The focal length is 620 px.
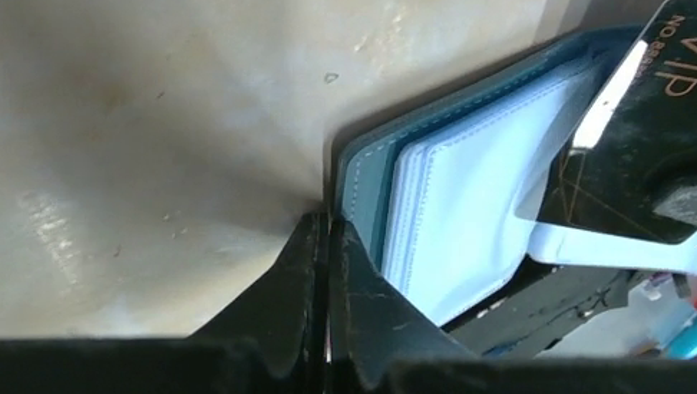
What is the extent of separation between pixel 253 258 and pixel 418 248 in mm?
44

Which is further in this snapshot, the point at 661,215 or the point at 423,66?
the point at 661,215

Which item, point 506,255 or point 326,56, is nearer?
point 326,56

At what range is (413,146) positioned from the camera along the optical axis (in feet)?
0.448

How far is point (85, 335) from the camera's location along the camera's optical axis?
0.443 feet

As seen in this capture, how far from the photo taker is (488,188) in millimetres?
165

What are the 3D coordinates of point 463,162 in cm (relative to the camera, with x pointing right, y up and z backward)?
(2.7, 0.8, -14.9)

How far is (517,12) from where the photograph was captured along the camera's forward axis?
13.5 centimetres

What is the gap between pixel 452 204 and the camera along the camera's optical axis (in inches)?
6.27

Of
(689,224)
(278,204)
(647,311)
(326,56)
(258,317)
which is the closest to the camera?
(258,317)

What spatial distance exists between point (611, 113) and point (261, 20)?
0.331 ft

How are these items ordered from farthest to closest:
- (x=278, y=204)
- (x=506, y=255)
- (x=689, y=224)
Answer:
(x=506, y=255) → (x=689, y=224) → (x=278, y=204)

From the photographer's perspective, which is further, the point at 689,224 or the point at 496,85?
the point at 689,224

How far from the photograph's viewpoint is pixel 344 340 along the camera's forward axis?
0.078 metres

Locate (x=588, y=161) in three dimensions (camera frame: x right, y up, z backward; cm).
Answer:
(6.5, 1.0, -17.1)

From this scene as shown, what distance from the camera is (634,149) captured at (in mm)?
166

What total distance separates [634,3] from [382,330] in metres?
0.128

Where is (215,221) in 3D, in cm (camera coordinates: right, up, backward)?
(-2.8, -0.5, -12.8)

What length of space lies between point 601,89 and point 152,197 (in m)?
0.109

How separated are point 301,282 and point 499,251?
0.375 ft

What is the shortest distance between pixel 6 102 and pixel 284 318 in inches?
1.90

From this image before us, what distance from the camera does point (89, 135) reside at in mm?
94

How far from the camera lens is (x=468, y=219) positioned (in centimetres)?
17.0
